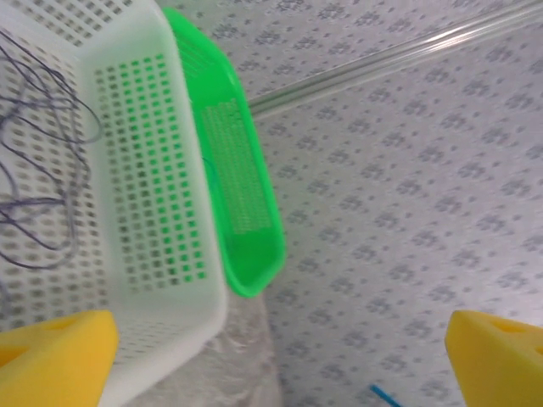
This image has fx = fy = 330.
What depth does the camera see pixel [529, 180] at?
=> The camera is 66.2 cm from pixel [529, 180].
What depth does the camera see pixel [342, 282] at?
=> 73.8 cm, roughly.
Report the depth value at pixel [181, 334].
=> Maybe 25.7 cm.
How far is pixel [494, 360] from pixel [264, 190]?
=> Looks like 54.2 cm.
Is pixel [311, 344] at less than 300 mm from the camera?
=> Nope.
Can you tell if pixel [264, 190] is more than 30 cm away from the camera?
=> Yep.
